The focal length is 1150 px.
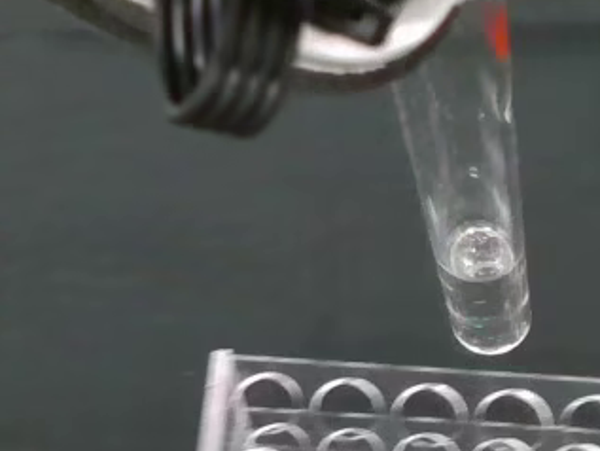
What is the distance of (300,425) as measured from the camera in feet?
1.336

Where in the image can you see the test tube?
(464,209)

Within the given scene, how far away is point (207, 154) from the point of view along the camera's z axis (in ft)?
1.586

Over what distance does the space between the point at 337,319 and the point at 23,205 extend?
0.141 metres

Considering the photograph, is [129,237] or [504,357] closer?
[504,357]

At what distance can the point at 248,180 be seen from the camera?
1.557 ft

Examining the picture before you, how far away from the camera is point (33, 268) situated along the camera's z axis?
457 millimetres

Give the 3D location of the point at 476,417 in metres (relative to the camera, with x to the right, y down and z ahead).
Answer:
(0.062, 0.068, 0.406)

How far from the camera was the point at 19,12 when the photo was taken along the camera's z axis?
537mm

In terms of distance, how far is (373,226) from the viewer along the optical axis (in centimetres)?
45.8

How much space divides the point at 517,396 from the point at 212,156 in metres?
0.162

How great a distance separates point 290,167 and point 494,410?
0.134m

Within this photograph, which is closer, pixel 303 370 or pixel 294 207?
pixel 303 370

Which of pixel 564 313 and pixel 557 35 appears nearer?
pixel 564 313

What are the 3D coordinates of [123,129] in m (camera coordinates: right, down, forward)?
(-0.075, -0.041, 0.494)

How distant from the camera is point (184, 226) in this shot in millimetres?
464

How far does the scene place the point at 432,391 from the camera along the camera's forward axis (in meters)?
0.413

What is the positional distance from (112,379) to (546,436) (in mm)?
158
